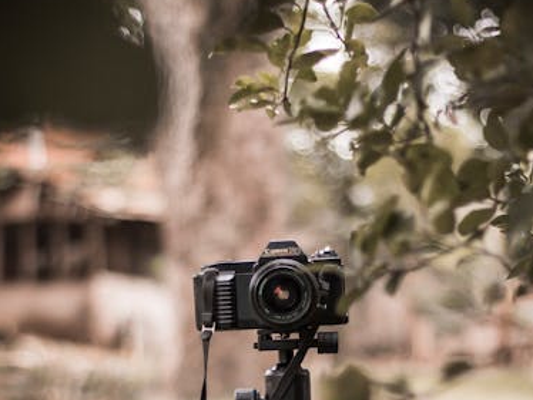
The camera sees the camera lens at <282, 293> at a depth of 146.1 centimetres.
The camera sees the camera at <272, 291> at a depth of 146.0 centimetres.
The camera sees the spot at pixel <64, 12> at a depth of 83.3 centimetres.
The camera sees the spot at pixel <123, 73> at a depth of 83.5 centimetres.
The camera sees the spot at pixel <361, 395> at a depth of 100.2 centimetres.
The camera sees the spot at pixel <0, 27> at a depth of 83.6 centimetres.
